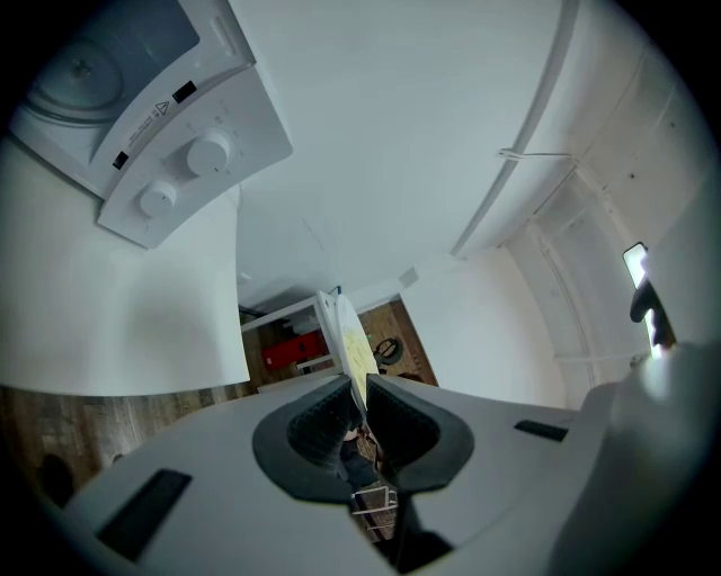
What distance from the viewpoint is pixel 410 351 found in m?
1.956

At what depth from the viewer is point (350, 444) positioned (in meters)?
0.805

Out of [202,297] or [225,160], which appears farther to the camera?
[202,297]

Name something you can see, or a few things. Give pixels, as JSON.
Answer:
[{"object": "plate", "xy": [341, 320]}, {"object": "yellow food", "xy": [357, 354]}]

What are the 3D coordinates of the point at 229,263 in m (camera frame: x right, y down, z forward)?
(-0.321, -0.071, 0.360)

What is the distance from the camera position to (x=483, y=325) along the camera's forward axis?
5.970ft

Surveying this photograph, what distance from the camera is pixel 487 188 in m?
0.941

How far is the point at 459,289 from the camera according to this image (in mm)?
1966

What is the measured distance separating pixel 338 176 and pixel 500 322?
2370 millimetres

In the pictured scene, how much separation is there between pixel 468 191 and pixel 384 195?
640 mm

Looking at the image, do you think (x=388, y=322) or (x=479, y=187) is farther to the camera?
(x=388, y=322)

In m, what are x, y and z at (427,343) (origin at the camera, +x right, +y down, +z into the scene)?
(0.787, 0.596, 1.870)

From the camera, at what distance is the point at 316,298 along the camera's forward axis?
3.917ft

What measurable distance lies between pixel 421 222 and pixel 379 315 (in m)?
1.327

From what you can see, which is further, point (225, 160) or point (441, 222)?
point (441, 222)

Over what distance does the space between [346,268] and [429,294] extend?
1175mm

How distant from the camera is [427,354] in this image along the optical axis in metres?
1.836

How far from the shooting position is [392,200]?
0.839 m
